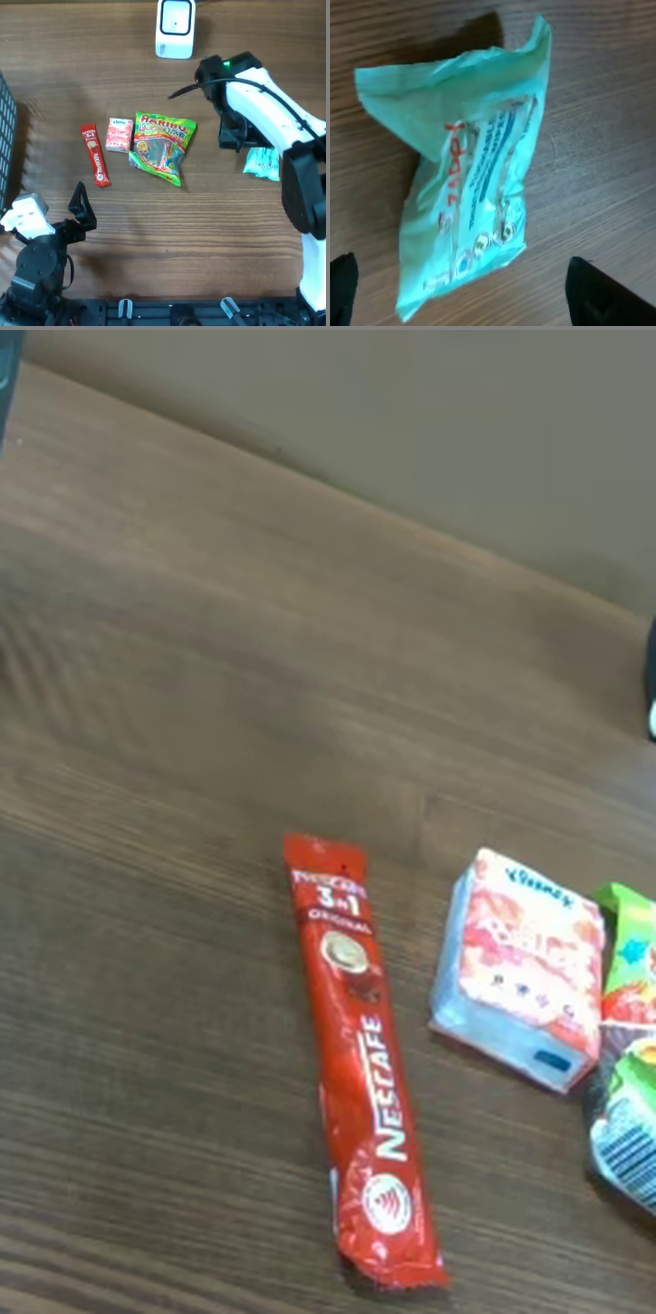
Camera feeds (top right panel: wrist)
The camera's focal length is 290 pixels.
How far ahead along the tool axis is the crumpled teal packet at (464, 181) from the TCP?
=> 0.7 inches.
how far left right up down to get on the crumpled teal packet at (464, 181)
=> Approximately 0.0 inches to the right and 0.9 inches up.
